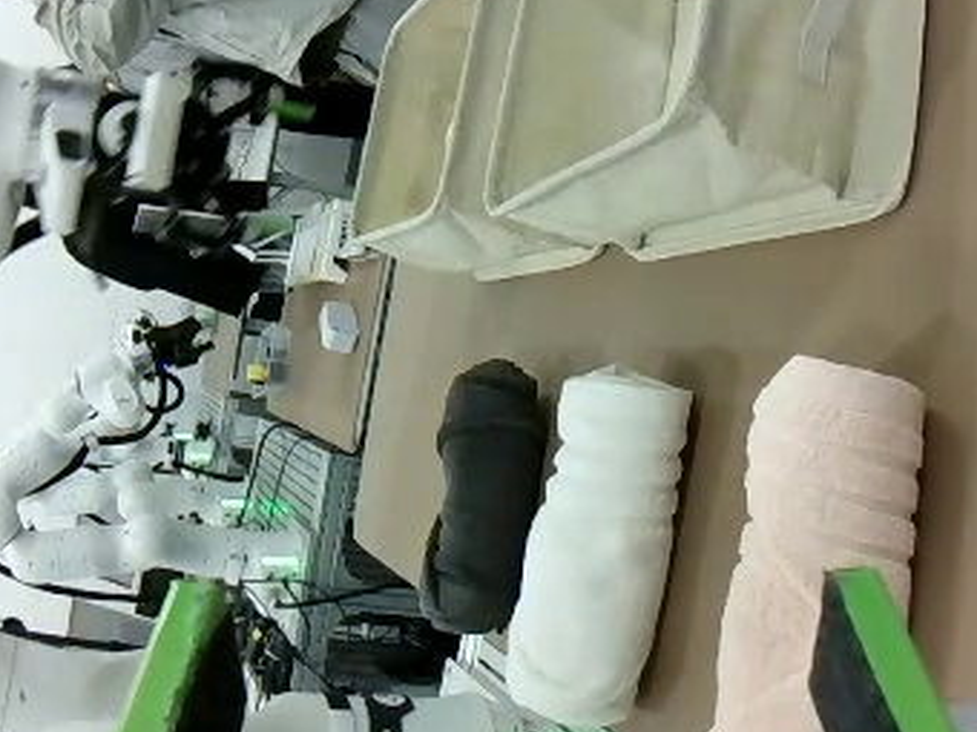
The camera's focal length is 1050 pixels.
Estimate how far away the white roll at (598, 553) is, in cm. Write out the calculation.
True size: about 20.8 cm
Opposite edges: (564, 720), (635, 377)
Size in pixels = sqrt((635 - 564)^2 + (720 - 377)^2) = 350 px
Depth = focal length * true size / size in pixels = 1050 * 20.8 / 350 = 62.4 cm
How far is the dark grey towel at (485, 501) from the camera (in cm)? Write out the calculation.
True size: about 20.7 cm
Opposite edges: (470, 631), (502, 363)
Size in pixels = sqrt((502 - 470)^2 + (631 - 363)^2) = 270 px
Depth = focal length * true size / size in pixels = 1050 * 20.7 / 270 = 80.5 cm
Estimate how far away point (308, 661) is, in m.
2.12
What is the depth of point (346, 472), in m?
2.16
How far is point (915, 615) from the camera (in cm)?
43.6
